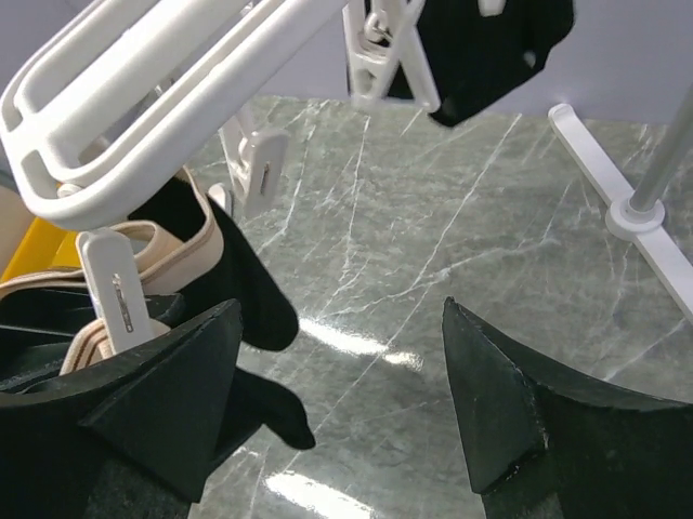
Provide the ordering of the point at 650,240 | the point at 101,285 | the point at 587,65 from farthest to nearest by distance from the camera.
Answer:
the point at 587,65
the point at 650,240
the point at 101,285

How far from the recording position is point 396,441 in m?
0.51

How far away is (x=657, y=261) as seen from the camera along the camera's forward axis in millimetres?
482

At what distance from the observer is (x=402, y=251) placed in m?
0.60

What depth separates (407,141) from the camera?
2.207 feet

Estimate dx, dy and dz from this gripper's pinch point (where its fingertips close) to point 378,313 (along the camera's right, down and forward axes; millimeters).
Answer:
(38, 57, 431)

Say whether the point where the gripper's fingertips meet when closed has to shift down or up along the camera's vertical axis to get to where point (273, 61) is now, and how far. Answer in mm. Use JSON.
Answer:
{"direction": "up", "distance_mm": 78}

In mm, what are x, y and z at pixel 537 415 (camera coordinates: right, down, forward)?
(30, 26, 70)

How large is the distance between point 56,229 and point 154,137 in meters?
0.87

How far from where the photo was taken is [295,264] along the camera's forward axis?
64.9 cm

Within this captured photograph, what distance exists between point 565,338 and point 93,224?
0.51 meters

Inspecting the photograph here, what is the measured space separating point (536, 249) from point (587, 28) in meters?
0.26

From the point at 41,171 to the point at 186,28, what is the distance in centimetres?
6.4

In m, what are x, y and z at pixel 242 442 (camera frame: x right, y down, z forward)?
(-0.062, 0.103, 0.234)

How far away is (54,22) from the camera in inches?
30.13

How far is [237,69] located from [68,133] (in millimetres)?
56

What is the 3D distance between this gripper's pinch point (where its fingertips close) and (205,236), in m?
0.09

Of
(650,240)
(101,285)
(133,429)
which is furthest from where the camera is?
(650,240)

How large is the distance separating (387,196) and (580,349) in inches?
13.05

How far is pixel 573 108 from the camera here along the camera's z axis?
1.939 feet

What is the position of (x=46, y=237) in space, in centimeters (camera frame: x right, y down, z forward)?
(-58.5, -3.8, 79.8)

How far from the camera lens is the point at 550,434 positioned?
2.57 inches

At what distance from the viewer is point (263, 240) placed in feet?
2.25

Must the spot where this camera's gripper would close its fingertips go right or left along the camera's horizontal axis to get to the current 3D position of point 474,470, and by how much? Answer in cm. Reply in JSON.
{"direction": "right", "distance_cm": 3.6}

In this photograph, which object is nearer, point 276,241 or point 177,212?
point 177,212

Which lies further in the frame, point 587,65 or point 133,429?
point 587,65
